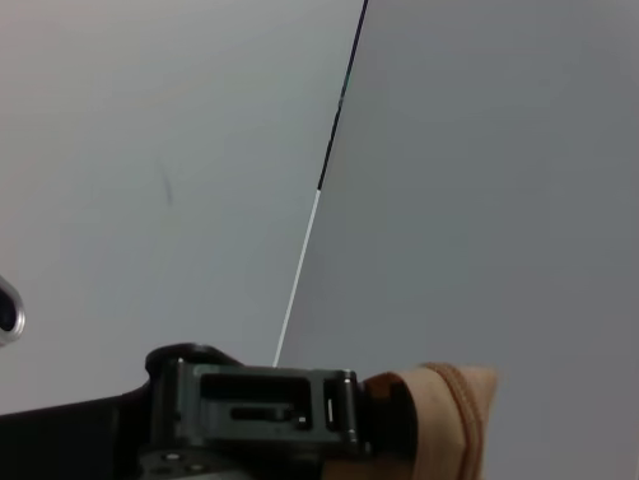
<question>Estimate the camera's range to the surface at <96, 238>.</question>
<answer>74.2 cm</answer>
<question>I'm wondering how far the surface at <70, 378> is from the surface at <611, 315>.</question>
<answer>48.3 cm</answer>
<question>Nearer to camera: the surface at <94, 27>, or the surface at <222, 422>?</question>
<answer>the surface at <222, 422></answer>
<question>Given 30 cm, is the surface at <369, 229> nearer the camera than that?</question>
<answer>nope</answer>
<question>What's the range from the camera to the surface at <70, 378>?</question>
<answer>73.4 cm</answer>
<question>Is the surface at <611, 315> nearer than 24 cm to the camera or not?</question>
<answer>nope</answer>
